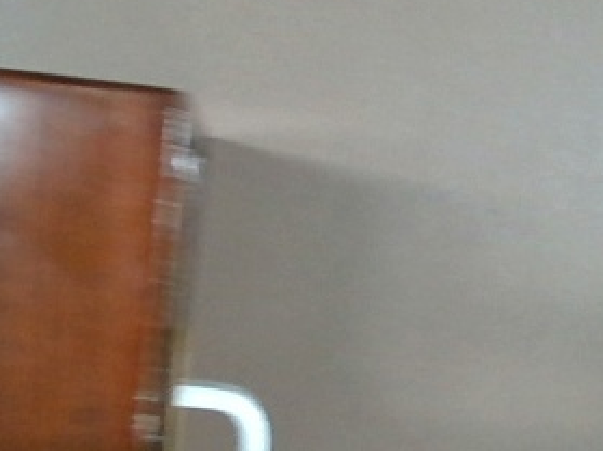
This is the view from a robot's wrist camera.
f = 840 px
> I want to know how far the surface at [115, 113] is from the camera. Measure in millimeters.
Approximately 220 millimeters
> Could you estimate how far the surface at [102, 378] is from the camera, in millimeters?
Approximately 222 millimeters
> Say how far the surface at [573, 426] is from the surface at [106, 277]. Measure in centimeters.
Approximately 31.6 centimeters
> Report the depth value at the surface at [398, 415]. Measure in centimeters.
Approximately 44.2 centimeters
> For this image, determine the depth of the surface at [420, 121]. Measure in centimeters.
Approximately 43.7 centimeters
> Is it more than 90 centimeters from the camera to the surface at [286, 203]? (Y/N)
N
